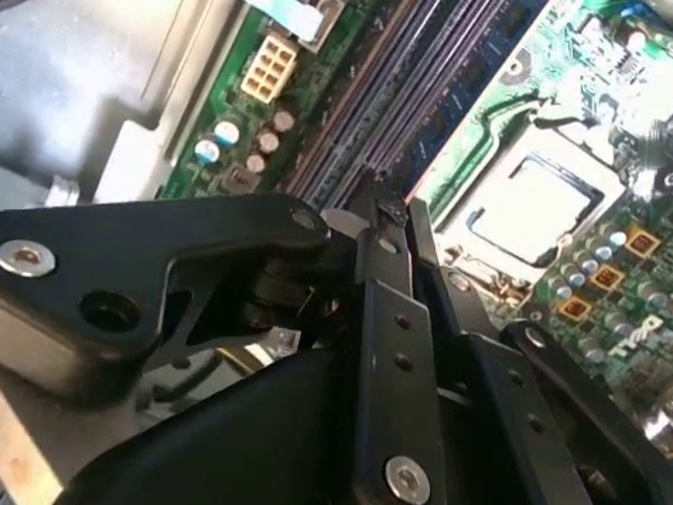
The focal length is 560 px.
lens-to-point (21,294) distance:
7 centimetres
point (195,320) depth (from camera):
10 centimetres
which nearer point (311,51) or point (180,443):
point (180,443)
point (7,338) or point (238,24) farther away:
point (238,24)
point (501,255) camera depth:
21 centimetres
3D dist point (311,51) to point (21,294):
13 centimetres
